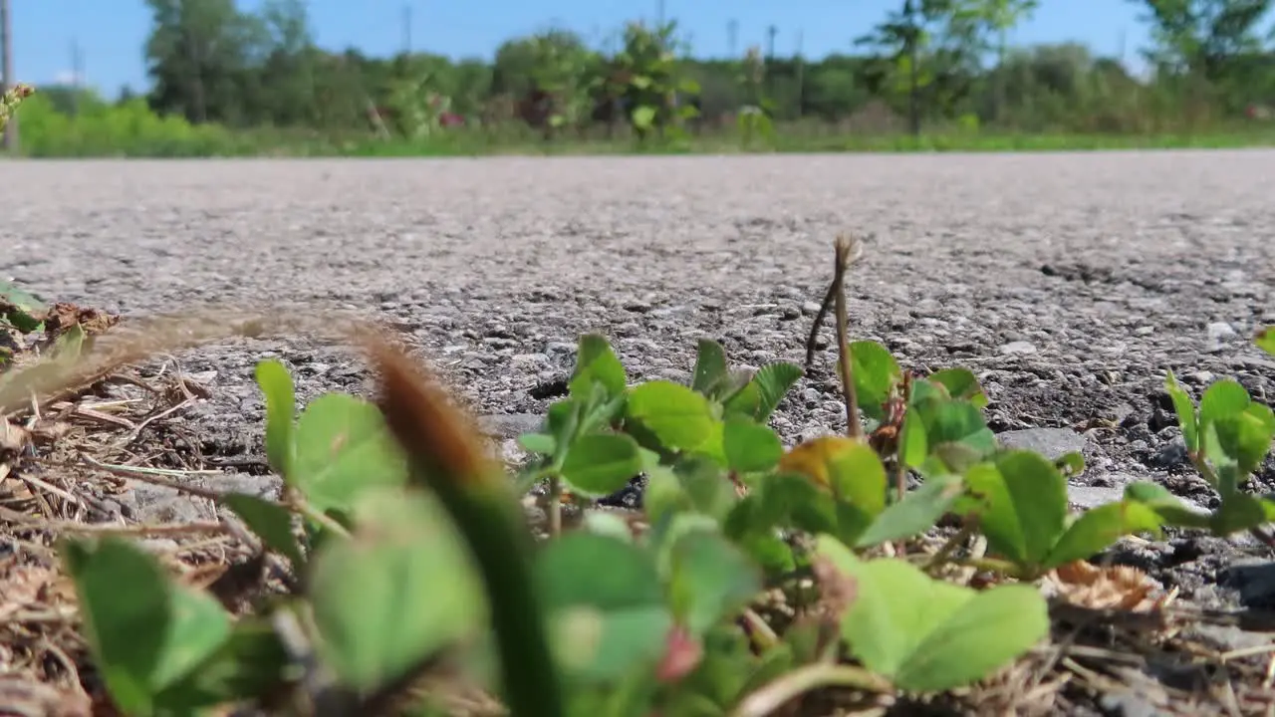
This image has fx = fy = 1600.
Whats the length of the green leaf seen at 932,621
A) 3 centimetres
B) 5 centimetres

A

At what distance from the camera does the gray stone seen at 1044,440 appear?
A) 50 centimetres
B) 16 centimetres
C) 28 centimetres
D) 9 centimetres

C

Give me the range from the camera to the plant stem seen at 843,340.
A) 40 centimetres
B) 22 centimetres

B

